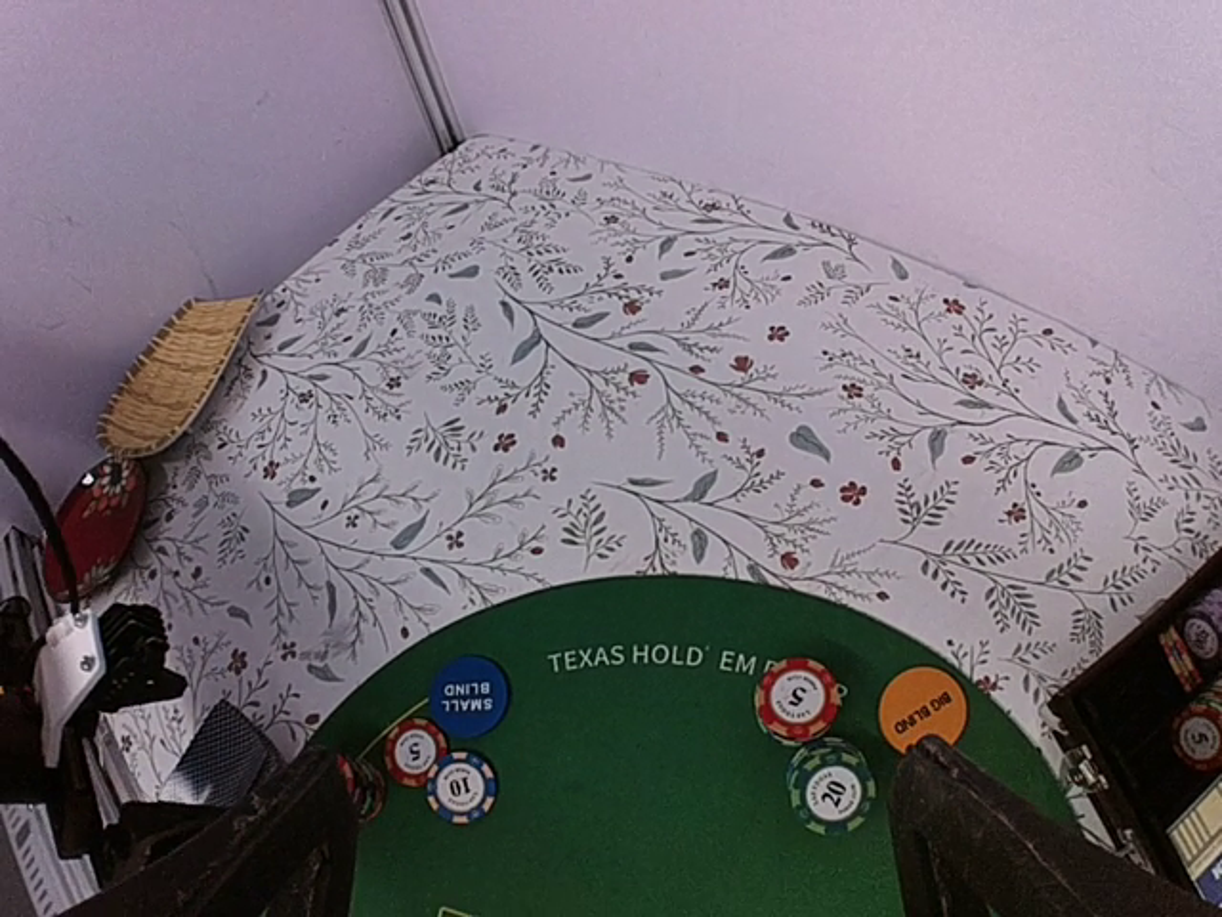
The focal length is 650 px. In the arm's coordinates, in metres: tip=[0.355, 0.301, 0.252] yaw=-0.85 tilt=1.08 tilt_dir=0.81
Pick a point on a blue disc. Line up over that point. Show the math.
Blue disc: pixel (468, 698)
Going straight down, the gripper lands at: (708, 839)
Offset right in the picture ~ -0.128 m
Offset up in the picture ~ 0.082 m
Picture right, in the arm's axes = (cos(yaw), sin(yaw)) = (cos(-0.85), sin(-0.85)) = (0.660, -0.751)
Picture up, in the arm's axes = (-sin(yaw), cos(yaw)) = (0.751, 0.660)
Move = offset right * picture right + offset up * picture up = -0.128 * (0.660, -0.751) + 0.082 * (0.751, 0.660) = (-0.023, 0.150) m
Target = tip + move = (0.355, 0.301) + (-0.023, 0.150) = (0.332, 0.451) m
Distance to move = sqrt((-0.023)**2 + 0.150**2) = 0.152 m
Already lined up (within 0.02 m)? 0.152 >= 0.02, so no
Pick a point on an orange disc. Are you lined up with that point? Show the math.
Orange disc: pixel (923, 702)
Going straight down, the gripper lands at: (708, 839)
Offset right in the picture ~ 0.118 m
Offset up in the picture ~ 0.056 m
Picture right, in the arm's axes = (cos(yaw), sin(yaw)) = (cos(-0.85), sin(-0.85)) = (0.660, -0.751)
Picture up, in the arm's axes = (-sin(yaw), cos(yaw)) = (0.751, 0.660)
Move = offset right * picture right + offset up * picture up = 0.118 * (0.660, -0.751) + 0.056 * (0.751, 0.660) = (0.120, -0.052) m
Target = tip + move = (0.355, 0.301) + (0.120, -0.052) = (0.475, 0.249) m
Distance to move = sqrt(0.120**2 + (-0.052)**2) = 0.131 m
Lined up (within 0.02 m)? 0.131 >= 0.02, so no
